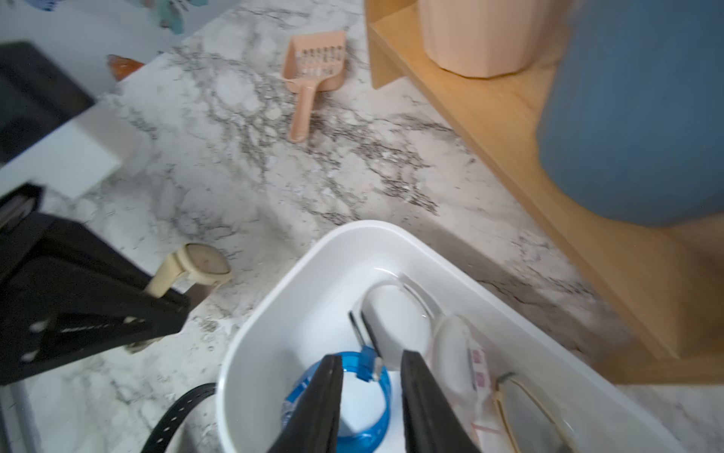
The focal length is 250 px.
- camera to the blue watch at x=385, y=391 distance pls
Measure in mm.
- In this image, the depth of the blue watch at x=385, y=391 is roughly 170 millimeters.
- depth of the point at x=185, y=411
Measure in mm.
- The estimated depth of the point at x=185, y=411 from the camera is 203 millimeters.
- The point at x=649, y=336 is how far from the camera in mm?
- From the lens, the point at x=649, y=336 is about 136 millimeters away.
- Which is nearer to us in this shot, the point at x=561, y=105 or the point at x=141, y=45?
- Looking at the point at x=561, y=105 and the point at x=141, y=45, the camera sits closer to the point at x=561, y=105.
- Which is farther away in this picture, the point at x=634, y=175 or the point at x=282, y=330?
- Between the point at x=282, y=330 and the point at x=634, y=175, the one that lies farther from the camera is the point at x=282, y=330.
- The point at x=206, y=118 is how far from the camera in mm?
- The image puts the point at x=206, y=118 at a depth of 362 millimeters.
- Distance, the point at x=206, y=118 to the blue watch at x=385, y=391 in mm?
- The straight-line distance between the point at x=206, y=118 and the blue watch at x=385, y=391 is 393 millimeters.
